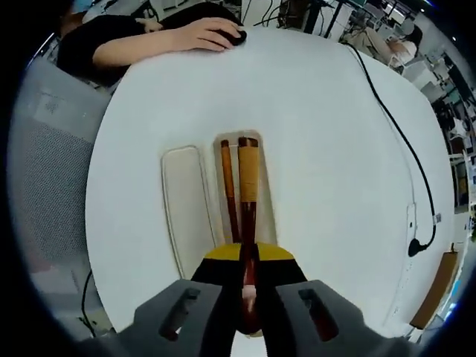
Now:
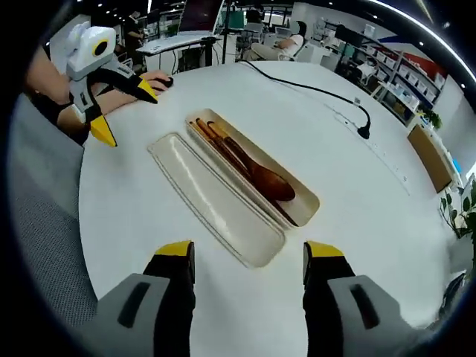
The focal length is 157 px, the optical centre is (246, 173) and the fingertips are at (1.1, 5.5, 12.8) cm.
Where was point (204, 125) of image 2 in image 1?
[227, 161]
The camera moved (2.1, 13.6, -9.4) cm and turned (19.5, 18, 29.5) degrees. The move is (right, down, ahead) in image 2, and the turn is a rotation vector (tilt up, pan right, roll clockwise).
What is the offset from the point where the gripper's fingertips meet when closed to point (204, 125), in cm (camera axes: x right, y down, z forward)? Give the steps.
In image 1: (227, 161)
Lens distortion: small
Without the rotation = (227, 161) rotated by (-19.5, -18, -29.5) degrees = (184, 242)
Parallax in y = 242 - 125 = 117 px
Pixels from centre = 242 - 173 = 69 px
Depth = (focal length * move down - pixels from centre * move ahead) / parallax = (157 * 13.6 - 69 * (-9.4)) / 117 = (2135.2 - (-648.6)) / 117 = 2783.8 / 117 = 23.8 cm
Right of the camera ≈ -6.7 cm
Down from the camera ≈ -7.7 cm
Offset = (right, down, depth) - fingertips = (-6.7, -7.7, 23.8) - (1.1, 5.5, 12.8) = (-7.8, -13.2, 11.0) cm
Between the fingers? no
